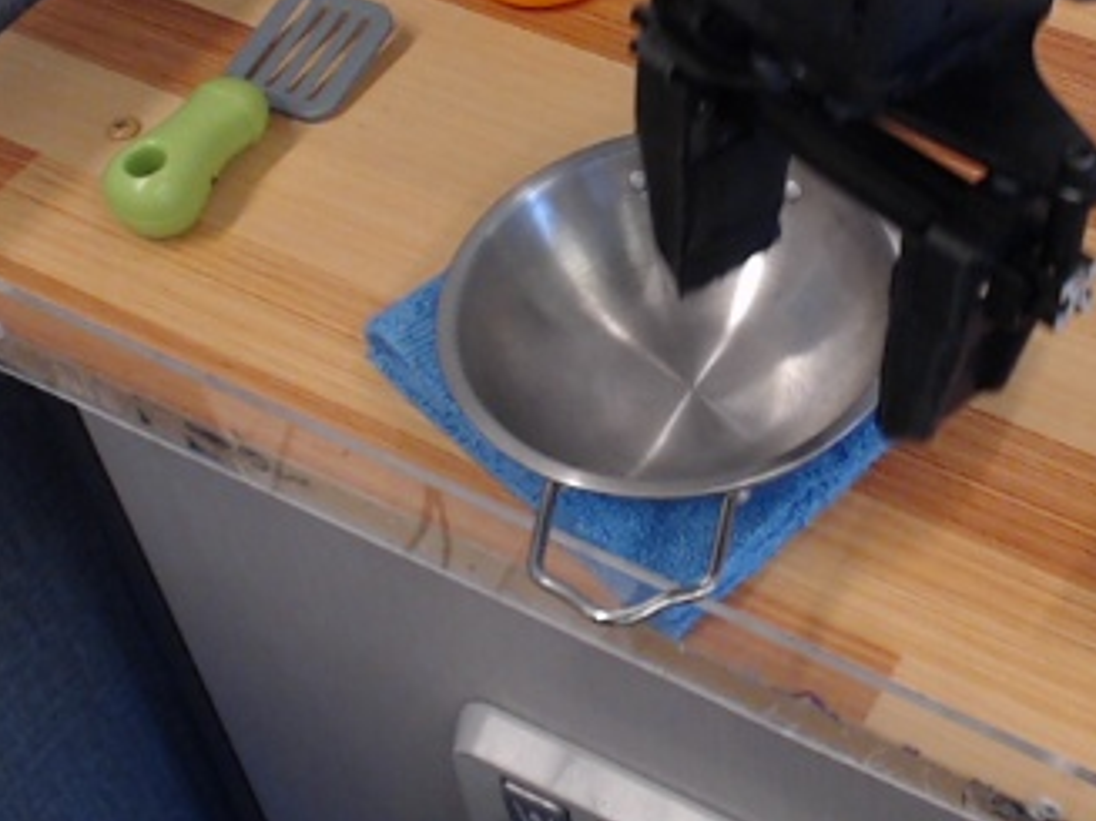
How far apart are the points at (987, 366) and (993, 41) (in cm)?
5.9
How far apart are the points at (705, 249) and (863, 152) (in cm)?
5.2
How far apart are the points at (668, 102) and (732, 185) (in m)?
0.028
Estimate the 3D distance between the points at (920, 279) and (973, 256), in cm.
1.3
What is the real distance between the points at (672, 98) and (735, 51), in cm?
1.5
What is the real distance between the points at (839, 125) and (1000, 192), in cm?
3.6
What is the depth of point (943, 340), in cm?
33.1
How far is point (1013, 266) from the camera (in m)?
0.325
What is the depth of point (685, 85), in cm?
35.3
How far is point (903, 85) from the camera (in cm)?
32.6
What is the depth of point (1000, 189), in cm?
32.5
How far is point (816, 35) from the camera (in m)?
0.327
